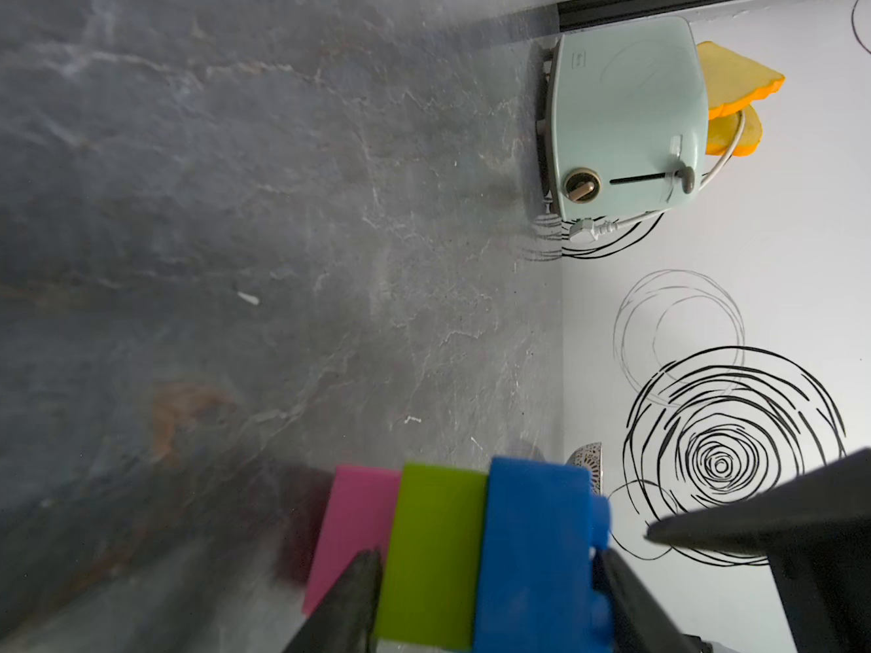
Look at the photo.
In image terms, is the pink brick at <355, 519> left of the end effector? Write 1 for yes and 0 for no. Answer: 1
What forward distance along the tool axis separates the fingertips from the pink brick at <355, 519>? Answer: 1.1 cm.
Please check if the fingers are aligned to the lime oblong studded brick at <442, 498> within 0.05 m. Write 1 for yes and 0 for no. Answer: 1
